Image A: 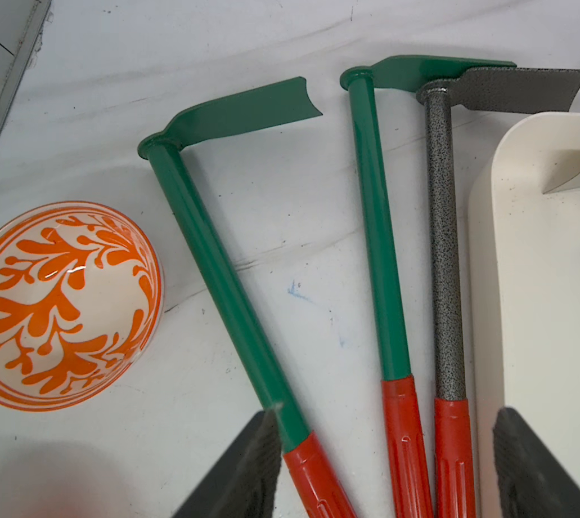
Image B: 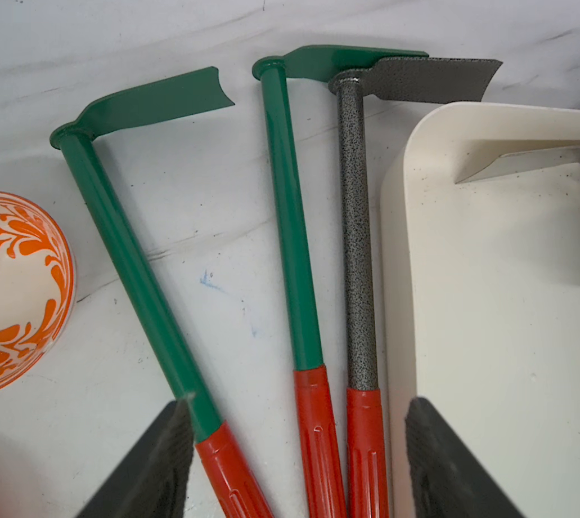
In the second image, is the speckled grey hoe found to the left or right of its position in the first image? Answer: Left
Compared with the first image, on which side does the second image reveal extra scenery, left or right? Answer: Right
